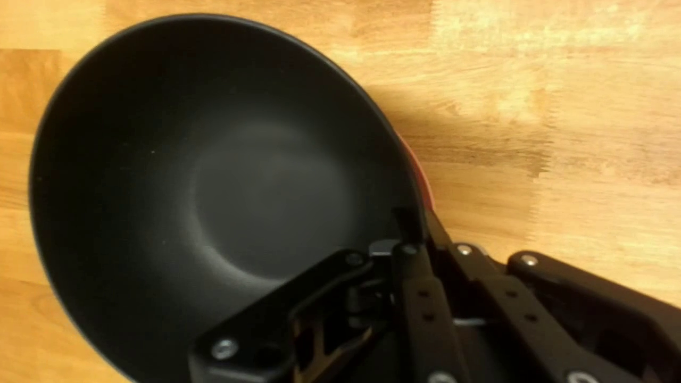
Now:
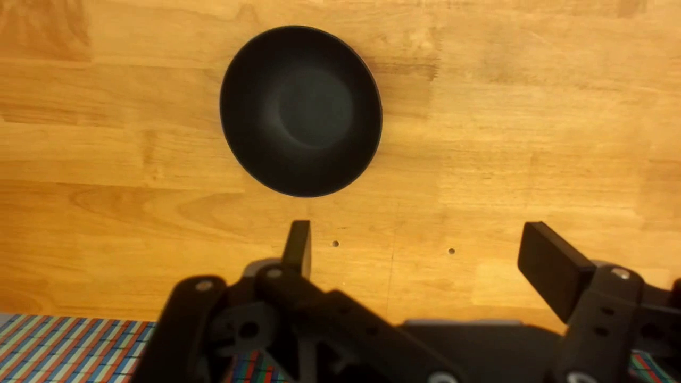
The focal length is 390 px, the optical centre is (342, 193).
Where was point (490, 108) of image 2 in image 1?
[653, 230]
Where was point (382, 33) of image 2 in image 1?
[448, 99]
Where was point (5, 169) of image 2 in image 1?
out of view
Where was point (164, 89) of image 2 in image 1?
hidden
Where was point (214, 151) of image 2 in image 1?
hidden
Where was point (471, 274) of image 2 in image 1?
out of view
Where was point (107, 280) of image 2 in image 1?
out of view
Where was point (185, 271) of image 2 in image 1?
out of view
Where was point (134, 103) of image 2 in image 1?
hidden
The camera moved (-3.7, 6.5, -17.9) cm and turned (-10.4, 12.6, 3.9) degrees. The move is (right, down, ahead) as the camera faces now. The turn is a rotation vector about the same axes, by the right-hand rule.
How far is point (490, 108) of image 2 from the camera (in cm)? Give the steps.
Same point in image 1: (653, 230)
Lens distortion: small
Without the rotation = (653, 230) rotated by (10.4, -12.6, -3.9) degrees = (532, 143)
Disparity in x = 532 - 490 = 42 px
Pixels from centre = 532 - 342 = 190 px
Depth = (focal length × move right - pixels from centre × move ahead) / disparity = (390 × (-3.7) - 190 × (-17.9)) / 42 = (-1443 - (-3401)) / 42 = 1958 / 42 = 46.6 cm
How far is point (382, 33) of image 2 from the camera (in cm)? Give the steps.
Same point in image 1: (448, 99)
Lens distortion: small
Without the rotation = (448, 99) rotated by (10.4, -12.6, -3.9) degrees = (354, 20)
Disparity in x = 354 - 382 = -28 px
Pixels from centre = 354 - 342 = 12 px
Depth = (focal length × move right - pixels from centre × move ahead) / disparity = (390 × (-3.7) - 12 × (-17.9)) / (-28) = (-1443 - (-214.8)) / (-28) = -1228.2 / (-28) = 43.9 cm
